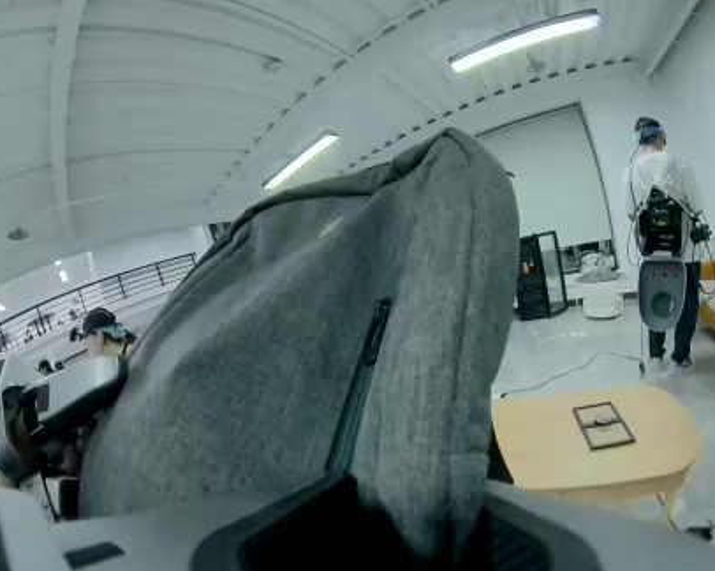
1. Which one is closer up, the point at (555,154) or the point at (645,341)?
point at (645,341)
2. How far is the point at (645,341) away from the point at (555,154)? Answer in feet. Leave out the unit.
7.6
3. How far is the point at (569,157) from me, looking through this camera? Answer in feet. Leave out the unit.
8.0
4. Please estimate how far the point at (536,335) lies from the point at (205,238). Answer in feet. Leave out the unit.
28.1
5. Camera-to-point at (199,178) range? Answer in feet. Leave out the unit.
9.2
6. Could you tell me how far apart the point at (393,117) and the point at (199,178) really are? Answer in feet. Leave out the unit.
7.1
